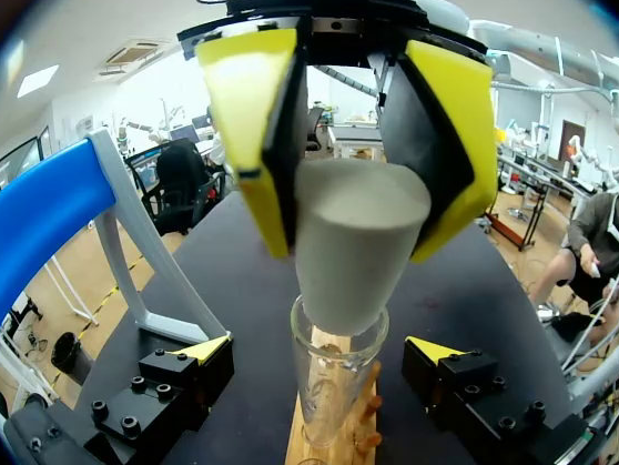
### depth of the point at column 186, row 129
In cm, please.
185.3 cm.

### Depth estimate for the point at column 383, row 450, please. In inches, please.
5.5 in.

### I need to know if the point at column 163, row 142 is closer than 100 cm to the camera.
Nope.

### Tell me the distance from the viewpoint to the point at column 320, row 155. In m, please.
3.718 m.

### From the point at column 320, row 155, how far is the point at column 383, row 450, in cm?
386.4 cm.

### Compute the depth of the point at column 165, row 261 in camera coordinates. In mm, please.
191 mm.

